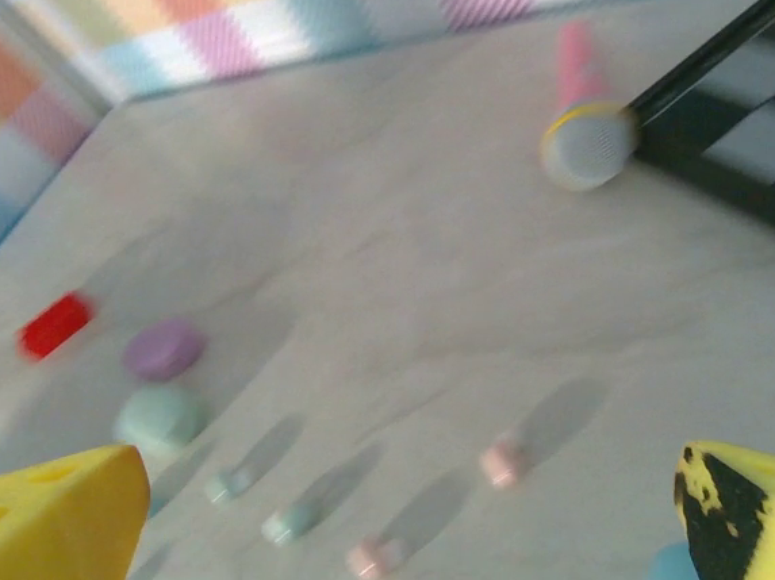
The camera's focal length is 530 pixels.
### To slide the pink toy microphone toward the centre of the photo, which side of it should I push, right or left?
Right

### If this image were projected onto a see-through screen, is the pink toy microphone on the right or left for viewers on the projector's side?
Right

